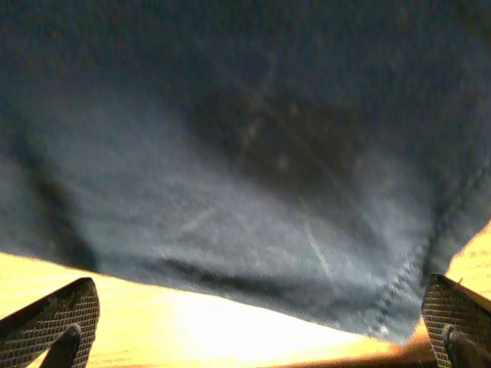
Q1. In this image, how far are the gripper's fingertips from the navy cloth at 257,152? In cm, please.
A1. 4.4

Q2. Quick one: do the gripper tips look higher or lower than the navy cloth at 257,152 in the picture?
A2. lower

